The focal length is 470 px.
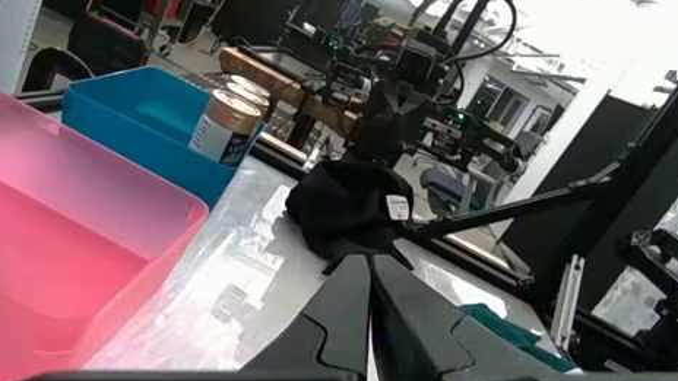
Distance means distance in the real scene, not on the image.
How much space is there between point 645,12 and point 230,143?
15.943 ft

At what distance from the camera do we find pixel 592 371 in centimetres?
81.9

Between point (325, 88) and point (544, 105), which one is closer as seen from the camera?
point (325, 88)

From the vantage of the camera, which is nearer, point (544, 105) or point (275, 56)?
point (275, 56)

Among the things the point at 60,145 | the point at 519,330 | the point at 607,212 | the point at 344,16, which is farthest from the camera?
the point at 344,16

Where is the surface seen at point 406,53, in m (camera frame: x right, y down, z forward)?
(0.084, -0.170, 0.590)

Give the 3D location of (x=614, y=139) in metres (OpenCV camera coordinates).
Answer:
(2.045, -0.379, 3.543)

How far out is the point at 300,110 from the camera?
1834mm

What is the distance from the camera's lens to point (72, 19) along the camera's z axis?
3670 mm

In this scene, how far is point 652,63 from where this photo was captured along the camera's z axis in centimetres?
412.2

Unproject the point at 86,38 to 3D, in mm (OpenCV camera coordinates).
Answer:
(-1858, -1119, 3439)

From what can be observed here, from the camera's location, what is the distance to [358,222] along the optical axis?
61.1 centimetres

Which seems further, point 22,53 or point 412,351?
point 22,53

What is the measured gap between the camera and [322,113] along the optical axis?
1.82m

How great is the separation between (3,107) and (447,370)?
42.4 cm

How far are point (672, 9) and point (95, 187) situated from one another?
5009 millimetres

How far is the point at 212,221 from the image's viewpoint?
50.4cm

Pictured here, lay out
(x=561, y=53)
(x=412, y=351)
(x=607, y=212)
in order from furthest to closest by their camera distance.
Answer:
(x=561, y=53), (x=607, y=212), (x=412, y=351)

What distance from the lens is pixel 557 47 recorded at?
4.49m

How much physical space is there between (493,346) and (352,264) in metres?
0.04

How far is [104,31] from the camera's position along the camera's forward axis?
3432mm

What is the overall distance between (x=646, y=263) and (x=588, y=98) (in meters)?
4.25

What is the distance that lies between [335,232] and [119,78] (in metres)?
0.34
